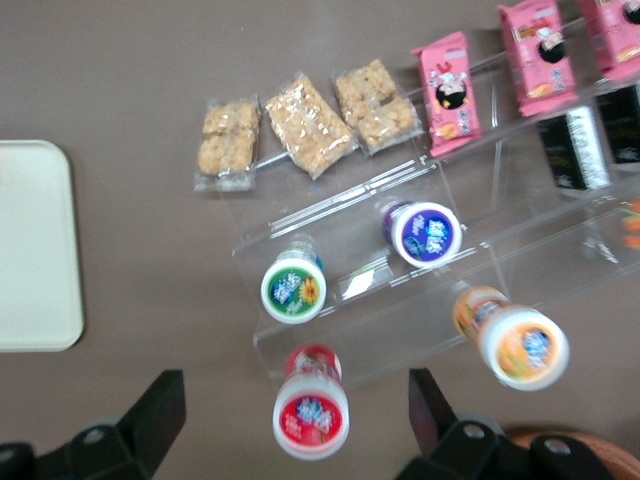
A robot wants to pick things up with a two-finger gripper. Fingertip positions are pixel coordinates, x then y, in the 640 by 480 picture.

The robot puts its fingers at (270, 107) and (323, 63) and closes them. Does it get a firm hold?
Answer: No

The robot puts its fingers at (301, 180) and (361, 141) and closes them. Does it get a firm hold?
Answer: No

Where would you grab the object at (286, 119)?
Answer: [[283, 156], [333, 106]]

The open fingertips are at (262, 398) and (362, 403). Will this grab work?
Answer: Yes

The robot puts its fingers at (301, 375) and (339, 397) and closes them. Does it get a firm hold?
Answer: No

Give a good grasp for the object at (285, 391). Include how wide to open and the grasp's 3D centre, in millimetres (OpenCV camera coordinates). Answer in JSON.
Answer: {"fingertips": [[264, 400], [359, 405]], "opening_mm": 75, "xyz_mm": [-10, 129, 304]}

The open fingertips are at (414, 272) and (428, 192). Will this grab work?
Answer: Yes

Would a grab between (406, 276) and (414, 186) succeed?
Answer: Yes

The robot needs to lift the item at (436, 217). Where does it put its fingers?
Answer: [[403, 271], [434, 193]]

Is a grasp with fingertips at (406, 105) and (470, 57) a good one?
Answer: Yes

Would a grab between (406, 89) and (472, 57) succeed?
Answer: Yes

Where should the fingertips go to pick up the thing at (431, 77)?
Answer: [[406, 102], [477, 96]]

